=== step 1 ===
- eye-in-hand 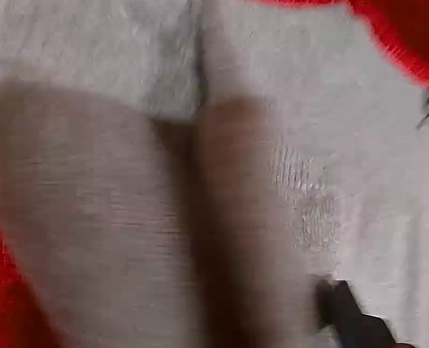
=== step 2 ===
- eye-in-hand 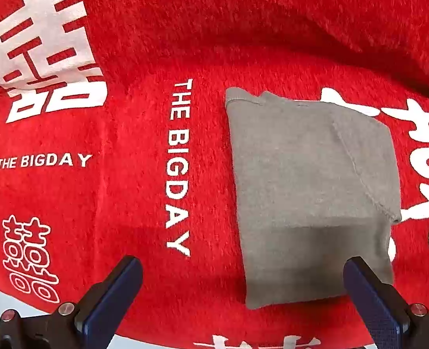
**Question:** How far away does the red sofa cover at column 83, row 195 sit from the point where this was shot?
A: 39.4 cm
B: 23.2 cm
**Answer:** A

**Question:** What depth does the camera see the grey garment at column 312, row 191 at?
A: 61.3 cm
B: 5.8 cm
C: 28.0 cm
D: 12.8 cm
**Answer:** C

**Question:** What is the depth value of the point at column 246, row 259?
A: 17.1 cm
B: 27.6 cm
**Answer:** B

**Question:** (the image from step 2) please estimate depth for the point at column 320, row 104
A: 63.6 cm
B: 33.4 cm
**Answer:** B

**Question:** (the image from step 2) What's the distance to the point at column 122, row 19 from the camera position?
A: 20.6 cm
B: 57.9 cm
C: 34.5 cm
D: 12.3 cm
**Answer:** C

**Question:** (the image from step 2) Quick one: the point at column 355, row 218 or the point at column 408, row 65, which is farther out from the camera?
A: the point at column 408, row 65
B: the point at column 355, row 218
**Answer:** A

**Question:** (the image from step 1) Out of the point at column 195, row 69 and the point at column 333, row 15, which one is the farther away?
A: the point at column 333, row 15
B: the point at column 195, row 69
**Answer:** A

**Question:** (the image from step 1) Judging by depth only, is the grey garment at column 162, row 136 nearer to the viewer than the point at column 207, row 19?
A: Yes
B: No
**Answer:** A

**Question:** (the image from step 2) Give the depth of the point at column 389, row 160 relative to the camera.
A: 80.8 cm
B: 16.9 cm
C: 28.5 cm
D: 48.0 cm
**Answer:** C

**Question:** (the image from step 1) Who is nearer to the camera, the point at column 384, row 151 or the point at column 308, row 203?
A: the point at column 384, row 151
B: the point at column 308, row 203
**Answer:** B

